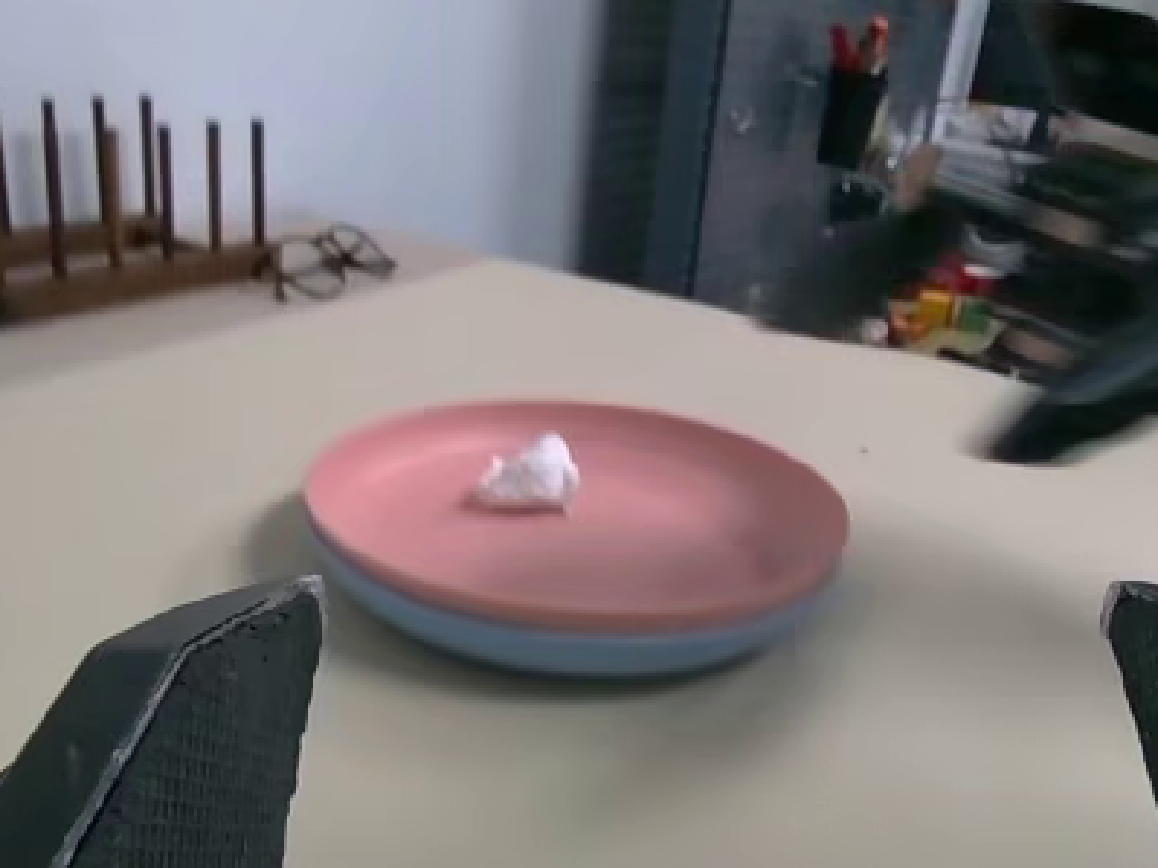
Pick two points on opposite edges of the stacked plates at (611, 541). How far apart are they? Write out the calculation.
Real span: about 17.8 cm
Edges: (313, 529), (843, 551)
Span in pixels = sqrt((843 - 313)^2 + (551 - 529)^2) = 530 px
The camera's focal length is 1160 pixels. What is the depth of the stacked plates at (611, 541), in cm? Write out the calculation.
Depth = focal length * real span / span in pixels = 1160 * 17.8 / 530 = 39.0 cm
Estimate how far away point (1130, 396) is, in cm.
28.9
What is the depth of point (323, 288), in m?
0.75
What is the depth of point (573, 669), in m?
0.34
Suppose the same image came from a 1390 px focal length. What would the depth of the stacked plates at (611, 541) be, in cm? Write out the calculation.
Depth = focal length * real span / span in pixels = 1390 * 17.8 / 530 = 46.7 cm
